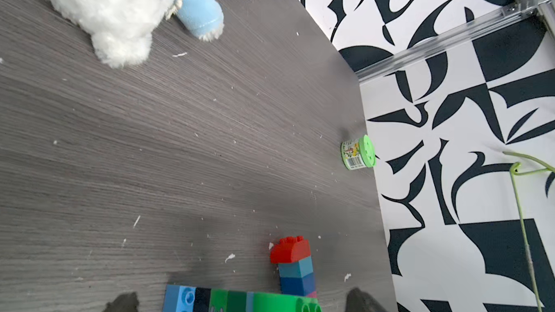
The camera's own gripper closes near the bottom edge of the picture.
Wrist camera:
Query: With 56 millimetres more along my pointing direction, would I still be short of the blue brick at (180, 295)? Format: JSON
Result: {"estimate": true}
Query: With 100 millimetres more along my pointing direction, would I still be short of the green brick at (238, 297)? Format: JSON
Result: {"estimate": false}
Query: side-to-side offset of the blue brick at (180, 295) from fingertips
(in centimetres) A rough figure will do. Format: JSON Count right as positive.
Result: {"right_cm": -4}
